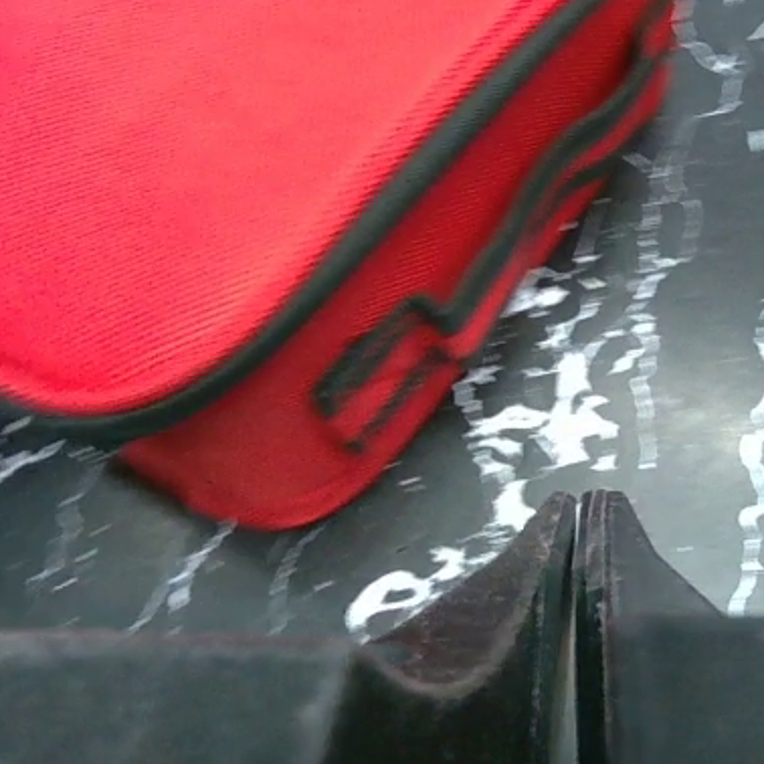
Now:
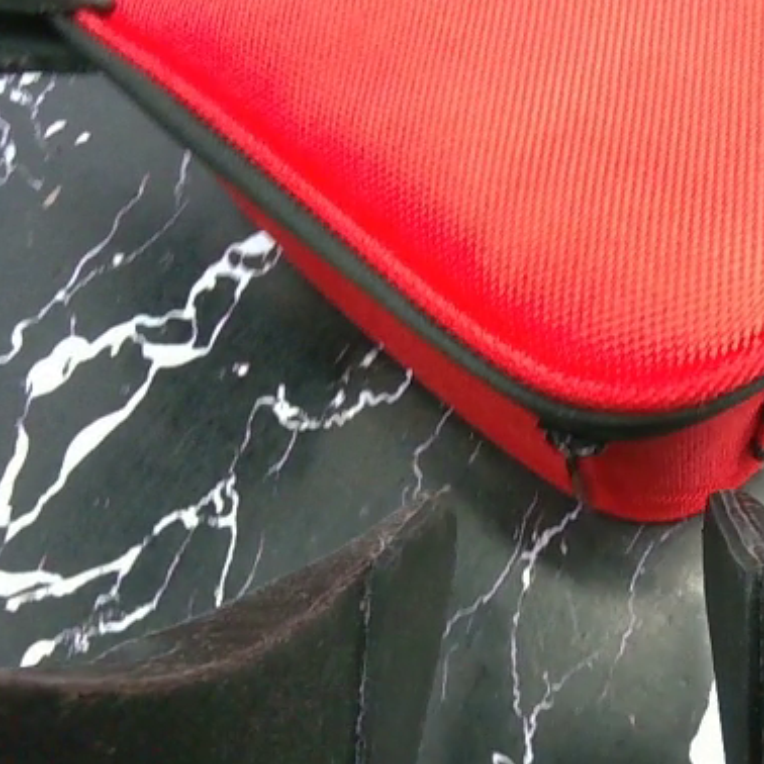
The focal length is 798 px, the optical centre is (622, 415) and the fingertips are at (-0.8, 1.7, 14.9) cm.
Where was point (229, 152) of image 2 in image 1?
out of view
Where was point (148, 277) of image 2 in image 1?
out of view
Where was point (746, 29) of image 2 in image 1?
[221, 96]
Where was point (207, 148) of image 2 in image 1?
out of view
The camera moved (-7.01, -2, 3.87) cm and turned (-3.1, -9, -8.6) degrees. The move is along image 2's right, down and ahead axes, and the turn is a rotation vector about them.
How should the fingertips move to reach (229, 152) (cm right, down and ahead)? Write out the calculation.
Match in image 1: out of view, so can't triangulate
Depth by eye: about 14.7 cm
Right of the camera = (x - centre x) * depth / focal length = (229 - 622) * 14.7 / 798 = -7.2 cm
Down from the camera = (y - centre y) * depth / focal length = (152 - 415) * 14.7 / 798 = -4.8 cm
Offset = (right, down, depth) - fingertips = (-7.2, -4.8, 14.7) - (-0.8, 1.7, 14.9) = (-6.4, -6.5, -0.2) cm
Would the fingertips close on that exact spot? no
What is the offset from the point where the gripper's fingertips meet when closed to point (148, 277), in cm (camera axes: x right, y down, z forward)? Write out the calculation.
Match in image 1: out of view, so can't triangulate
Depth by eye: about 24.6 cm
Right of the camera: about -14.8 cm
Down from the camera: about -4.3 cm
Offset = (right, down, depth) - fingertips = (-14.8, -4.3, 24.6) - (-0.8, 1.7, 14.9) = (-14.0, -6.0, 9.7) cm
Would the fingertips close on that exact spot? no
